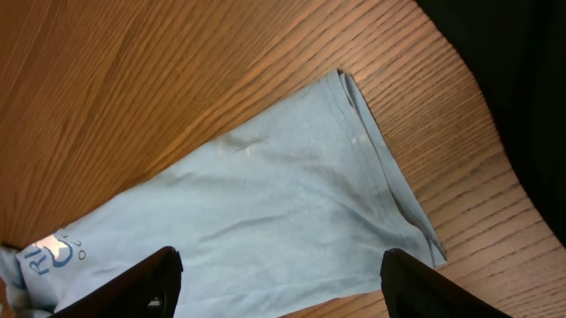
* **L/R of the black cover at (506, 34) w.r.t. gripper:** Right.
* **the black cover at (506, 34) observed depth:** 17.8 cm.
* **Gripper-view vertical move to the black cover at (506, 34):** Up.
